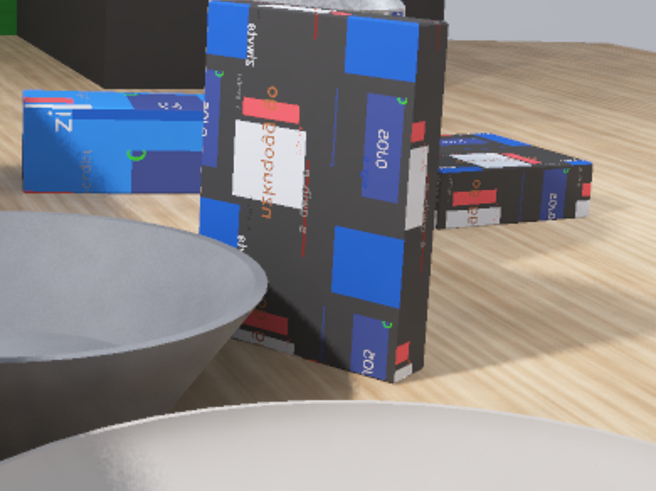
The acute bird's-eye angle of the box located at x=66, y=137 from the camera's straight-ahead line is 75 deg.
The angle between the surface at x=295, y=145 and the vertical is 0 deg.
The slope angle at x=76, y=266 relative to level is 55 deg.
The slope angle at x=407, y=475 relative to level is 30 deg.
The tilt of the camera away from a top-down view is 75 deg.
